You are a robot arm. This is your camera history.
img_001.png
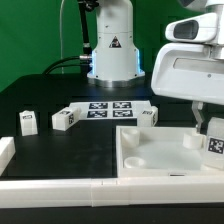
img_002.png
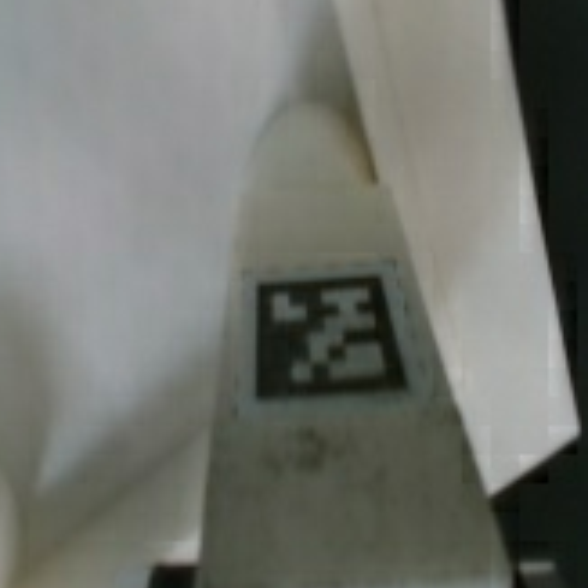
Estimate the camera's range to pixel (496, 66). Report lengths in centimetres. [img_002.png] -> 10.6 cm.
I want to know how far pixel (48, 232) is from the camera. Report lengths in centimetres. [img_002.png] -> 15.0 cm.
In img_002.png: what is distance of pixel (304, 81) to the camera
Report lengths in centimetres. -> 13.4 cm.
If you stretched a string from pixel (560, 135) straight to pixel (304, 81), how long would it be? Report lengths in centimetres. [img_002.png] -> 6.1 cm.
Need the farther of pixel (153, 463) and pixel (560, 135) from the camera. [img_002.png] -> Pixel (153, 463).
